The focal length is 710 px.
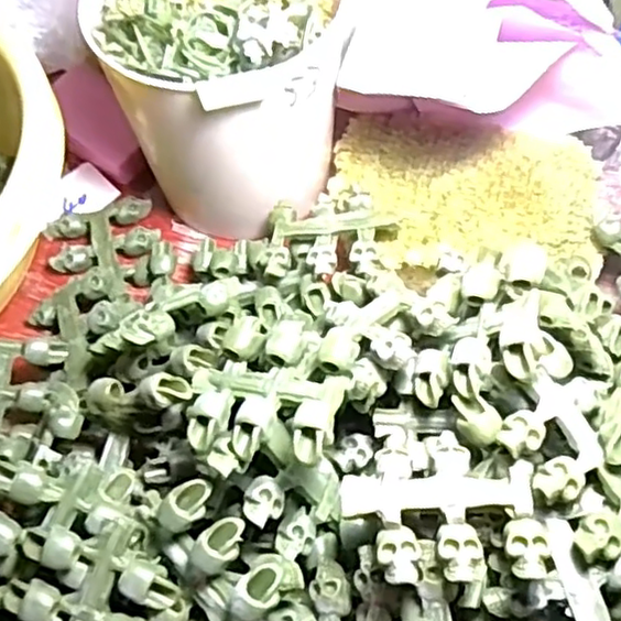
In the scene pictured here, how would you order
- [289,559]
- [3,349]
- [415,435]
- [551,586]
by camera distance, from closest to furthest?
[551,586] → [289,559] → [415,435] → [3,349]

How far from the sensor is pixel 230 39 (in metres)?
0.300

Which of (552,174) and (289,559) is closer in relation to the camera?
(289,559)

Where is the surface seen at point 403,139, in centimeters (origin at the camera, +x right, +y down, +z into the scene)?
(4.9, -9.1, 37.8)

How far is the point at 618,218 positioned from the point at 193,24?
0.674ft

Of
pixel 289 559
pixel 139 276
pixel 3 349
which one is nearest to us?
pixel 289 559

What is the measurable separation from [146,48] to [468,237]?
0.550ft

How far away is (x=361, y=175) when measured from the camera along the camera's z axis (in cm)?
37.2

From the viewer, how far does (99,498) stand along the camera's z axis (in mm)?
273

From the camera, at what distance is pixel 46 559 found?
0.812 ft

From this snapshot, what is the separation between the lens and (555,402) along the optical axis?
248mm

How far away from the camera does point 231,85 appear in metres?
0.284

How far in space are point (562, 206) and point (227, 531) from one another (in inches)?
8.79

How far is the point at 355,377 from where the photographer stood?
0.259 m

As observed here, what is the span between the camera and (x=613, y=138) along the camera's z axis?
16.32 inches

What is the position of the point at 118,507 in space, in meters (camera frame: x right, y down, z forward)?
(-0.074, 0.076, 0.276)

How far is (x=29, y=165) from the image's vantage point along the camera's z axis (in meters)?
0.321

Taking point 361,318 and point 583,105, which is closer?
point 361,318

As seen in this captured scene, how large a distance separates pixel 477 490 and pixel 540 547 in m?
0.026

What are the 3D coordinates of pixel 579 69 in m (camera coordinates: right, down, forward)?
(0.122, -0.109, 0.324)

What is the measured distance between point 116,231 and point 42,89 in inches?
3.27

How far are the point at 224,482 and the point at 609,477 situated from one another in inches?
5.54

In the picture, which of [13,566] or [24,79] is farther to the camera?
[24,79]
